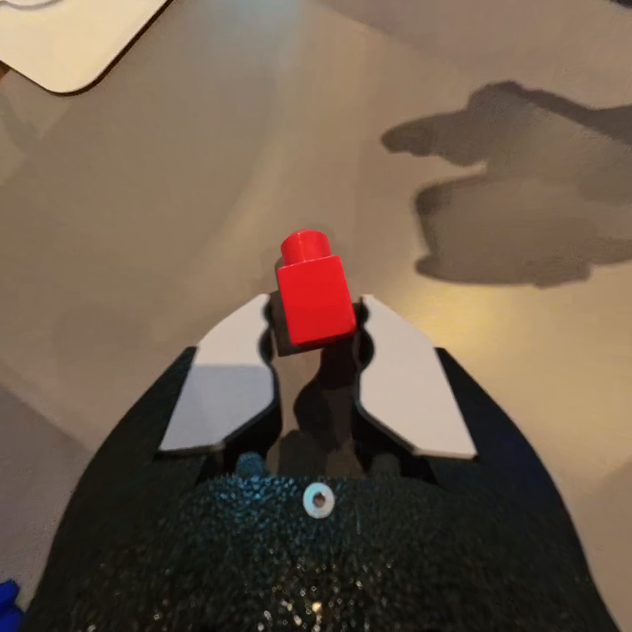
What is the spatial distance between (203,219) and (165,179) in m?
0.04

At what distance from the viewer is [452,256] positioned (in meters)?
0.15

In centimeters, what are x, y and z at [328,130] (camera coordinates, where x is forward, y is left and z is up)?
(17.5, -0.8, 12.3)

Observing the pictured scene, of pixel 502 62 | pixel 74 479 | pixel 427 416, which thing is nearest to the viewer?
pixel 427 416

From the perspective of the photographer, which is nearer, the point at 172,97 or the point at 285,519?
the point at 285,519

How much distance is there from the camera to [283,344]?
0.499 feet

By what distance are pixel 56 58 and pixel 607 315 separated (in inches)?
15.93

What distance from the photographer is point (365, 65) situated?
18.2 centimetres

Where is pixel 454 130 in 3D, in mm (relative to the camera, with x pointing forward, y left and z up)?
(168, -88, 117)

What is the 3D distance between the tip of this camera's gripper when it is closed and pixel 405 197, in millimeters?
86

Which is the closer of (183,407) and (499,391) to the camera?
(183,407)

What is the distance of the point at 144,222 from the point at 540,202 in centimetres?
24.5

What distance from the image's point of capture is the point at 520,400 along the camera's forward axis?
5.40 inches

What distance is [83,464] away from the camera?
0.488 feet

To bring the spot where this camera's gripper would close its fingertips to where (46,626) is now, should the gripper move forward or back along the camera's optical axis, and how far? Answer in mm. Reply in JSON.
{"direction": "back", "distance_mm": 105}

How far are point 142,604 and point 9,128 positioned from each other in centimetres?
31.3

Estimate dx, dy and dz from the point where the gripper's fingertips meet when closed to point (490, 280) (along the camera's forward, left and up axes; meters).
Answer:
(0.005, -0.098, 0.011)

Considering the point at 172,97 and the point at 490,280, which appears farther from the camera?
the point at 172,97

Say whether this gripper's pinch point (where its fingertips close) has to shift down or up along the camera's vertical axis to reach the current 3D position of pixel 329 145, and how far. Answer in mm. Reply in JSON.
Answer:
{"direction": "up", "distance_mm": 102}

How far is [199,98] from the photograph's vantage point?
7.39 inches

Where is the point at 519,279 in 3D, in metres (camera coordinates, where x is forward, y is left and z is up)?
(0.148, -0.114, 0.021)

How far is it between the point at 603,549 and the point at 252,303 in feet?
0.65

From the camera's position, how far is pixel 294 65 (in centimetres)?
18.6

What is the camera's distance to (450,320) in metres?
0.15

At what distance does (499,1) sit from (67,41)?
1.035ft

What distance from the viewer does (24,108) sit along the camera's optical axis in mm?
198

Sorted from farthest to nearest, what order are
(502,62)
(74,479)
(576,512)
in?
(502,62) → (74,479) → (576,512)
